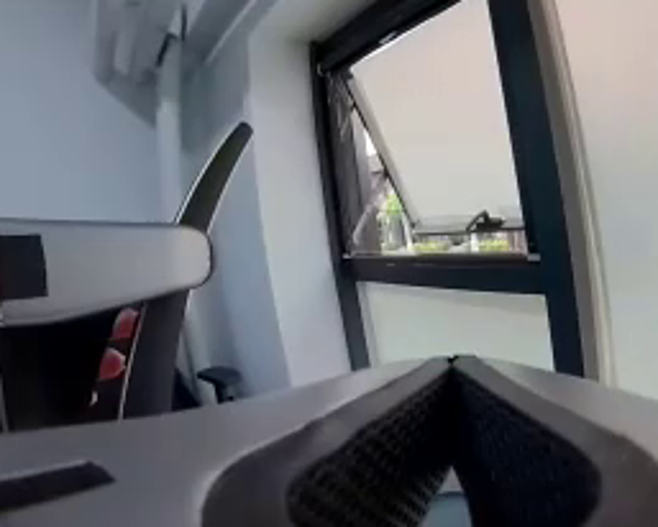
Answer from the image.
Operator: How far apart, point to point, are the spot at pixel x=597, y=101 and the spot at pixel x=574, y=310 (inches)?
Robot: approx 17.9 inches
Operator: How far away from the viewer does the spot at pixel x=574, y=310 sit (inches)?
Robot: Maybe 27.5 inches.
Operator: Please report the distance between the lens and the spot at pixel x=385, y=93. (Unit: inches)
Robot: Roughly 53.3 inches.
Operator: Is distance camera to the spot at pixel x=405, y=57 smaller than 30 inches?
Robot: no
